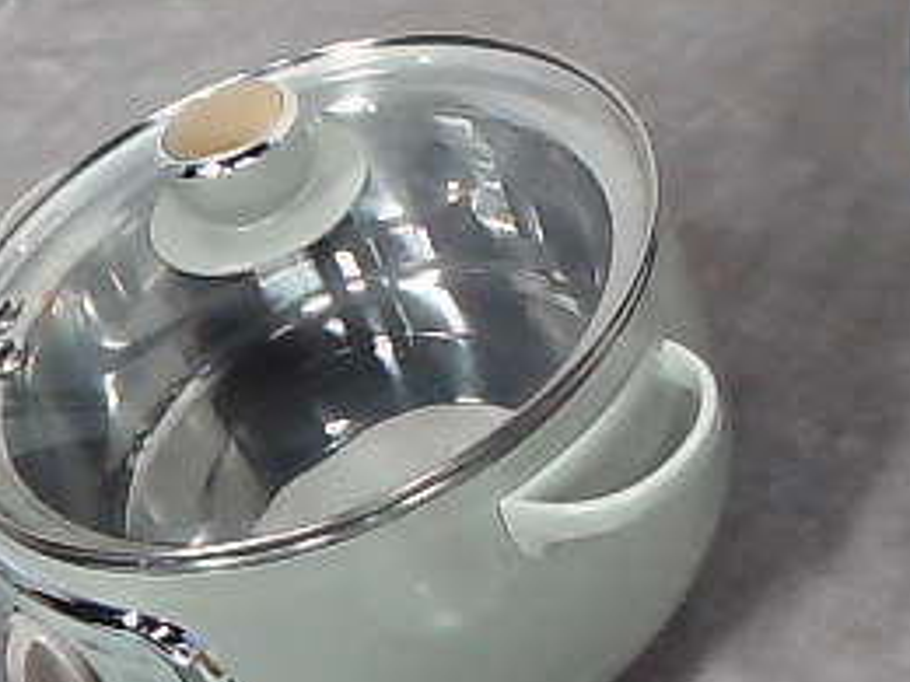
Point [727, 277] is 0.0 cm above the table.
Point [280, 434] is 3.9 cm above the table.
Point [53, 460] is 10.3 cm above the table.
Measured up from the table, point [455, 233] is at 8.5 cm.
